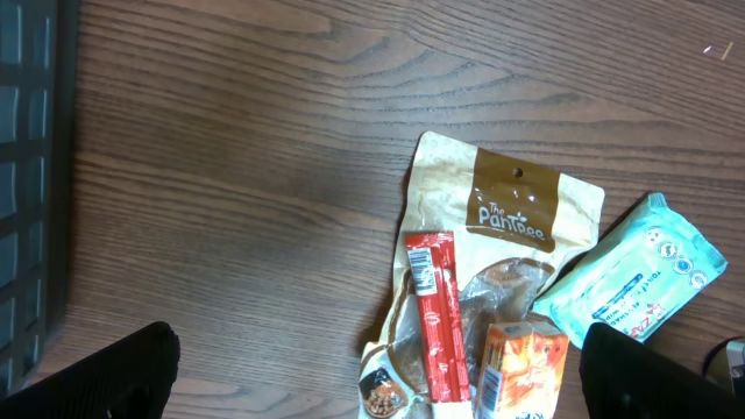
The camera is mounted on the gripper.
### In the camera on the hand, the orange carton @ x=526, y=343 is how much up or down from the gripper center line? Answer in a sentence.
The orange carton @ x=526, y=343 is 115 mm down.

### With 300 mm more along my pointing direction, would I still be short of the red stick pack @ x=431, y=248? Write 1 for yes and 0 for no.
0

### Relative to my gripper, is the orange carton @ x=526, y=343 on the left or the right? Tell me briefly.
Easy: right.

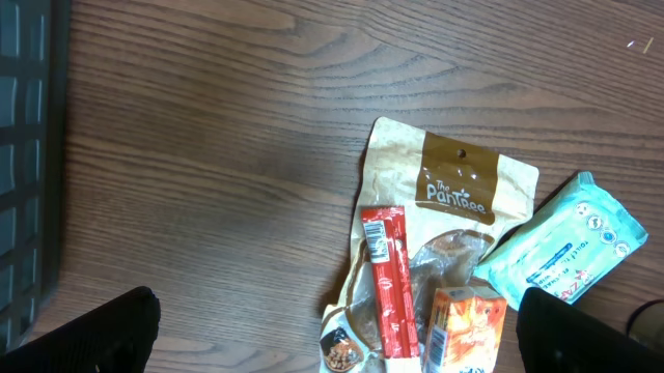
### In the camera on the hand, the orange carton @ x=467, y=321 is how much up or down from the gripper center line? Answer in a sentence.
The orange carton @ x=467, y=321 is 127 mm down.

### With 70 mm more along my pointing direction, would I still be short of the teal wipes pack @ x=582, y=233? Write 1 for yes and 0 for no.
1

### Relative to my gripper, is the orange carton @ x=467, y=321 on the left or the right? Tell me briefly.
Easy: right.

